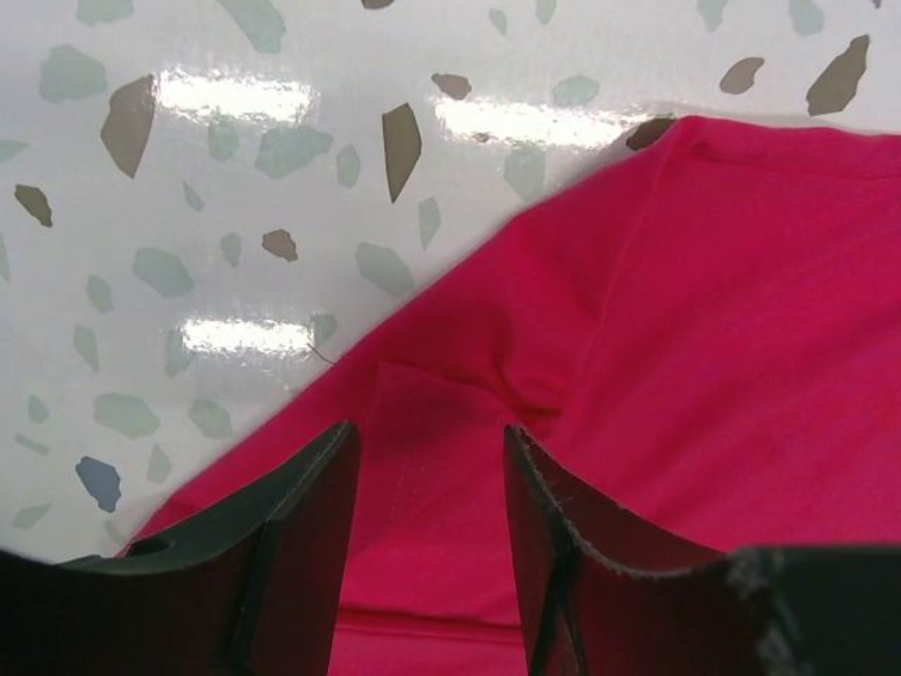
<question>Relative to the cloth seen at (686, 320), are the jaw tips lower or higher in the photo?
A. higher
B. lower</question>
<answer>B</answer>
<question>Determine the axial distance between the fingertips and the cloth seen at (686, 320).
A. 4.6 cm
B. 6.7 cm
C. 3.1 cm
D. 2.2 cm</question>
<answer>A</answer>
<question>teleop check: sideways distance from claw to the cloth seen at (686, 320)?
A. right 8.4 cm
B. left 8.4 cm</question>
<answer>A</answer>
